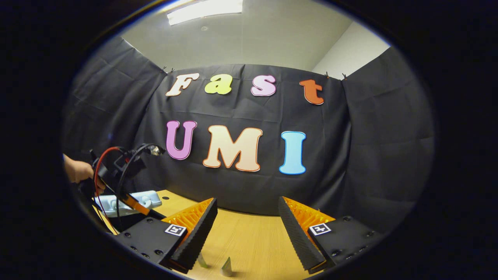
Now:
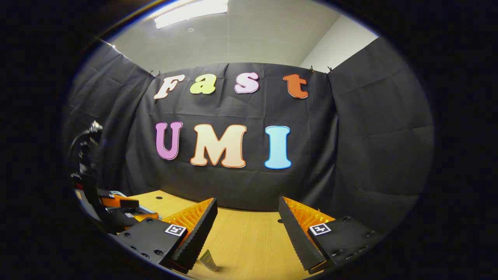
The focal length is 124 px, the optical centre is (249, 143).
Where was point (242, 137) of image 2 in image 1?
[257, 140]
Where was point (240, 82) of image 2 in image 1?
[257, 84]
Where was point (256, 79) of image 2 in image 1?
[273, 82]
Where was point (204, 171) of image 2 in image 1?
[217, 173]
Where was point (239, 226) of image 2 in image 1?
[250, 231]
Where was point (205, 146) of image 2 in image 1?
[219, 148]
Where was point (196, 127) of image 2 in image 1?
[210, 128]
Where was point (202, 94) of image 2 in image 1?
[217, 94]
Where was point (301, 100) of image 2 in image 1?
[317, 106]
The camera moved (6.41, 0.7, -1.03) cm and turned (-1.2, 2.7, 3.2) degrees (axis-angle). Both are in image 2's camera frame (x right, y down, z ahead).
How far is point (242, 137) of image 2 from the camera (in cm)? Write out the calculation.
Same point in image 1: (257, 140)
Lens distortion: small
Corrected for the turn = (257, 140) rotated by (1.2, -2.7, -3.2) degrees = (251, 137)
Shift in x = 251 - 242 = 9 px, too small to triangulate
Depth ≈ 80.2 cm
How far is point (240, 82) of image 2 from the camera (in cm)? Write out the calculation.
Same point in image 1: (257, 84)
Lens distortion: too large to triangulate
Depth ≈ 90.9 cm
